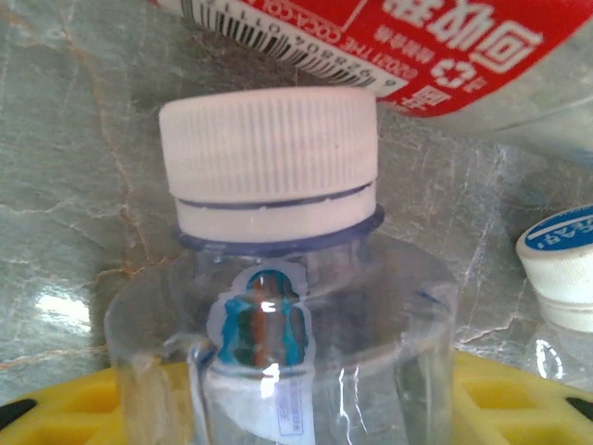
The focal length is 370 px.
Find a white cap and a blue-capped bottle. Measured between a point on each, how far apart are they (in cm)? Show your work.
White cap: at (269, 139), depth ≈ 5.9 cm
Blue-capped bottle: at (561, 260), depth ≈ 8.6 cm
Offset in the image plane ≈ 7.1 cm
Depth offset = 8.6 - 5.9 = 2.7 cm
Total distance = √(offset in the image plane² + depth offset²) = √(7.1² + 2.7²) = 7.6 cm
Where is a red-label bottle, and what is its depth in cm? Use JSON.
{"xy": [398, 37], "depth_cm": 4.1}
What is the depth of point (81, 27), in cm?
7.1
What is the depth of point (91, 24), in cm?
7.1
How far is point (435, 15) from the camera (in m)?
0.037
